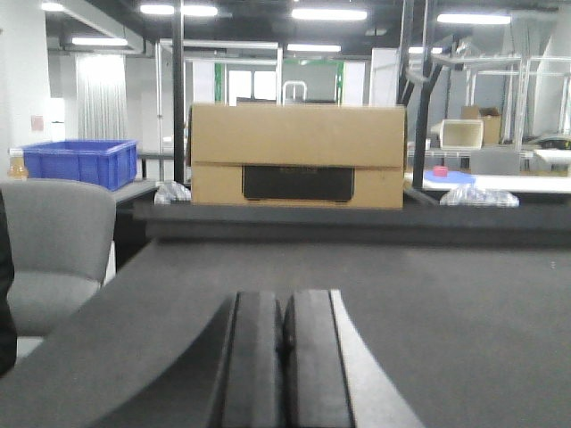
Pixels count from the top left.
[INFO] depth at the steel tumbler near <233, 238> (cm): no steel tumbler in view
[INFO] distance camera to point <78, 200> (cm): 110.2
[INFO] grey chair (x, y): <49, 241>
[INFO] point <76, 214> depth (from camera) (cm): 110.1
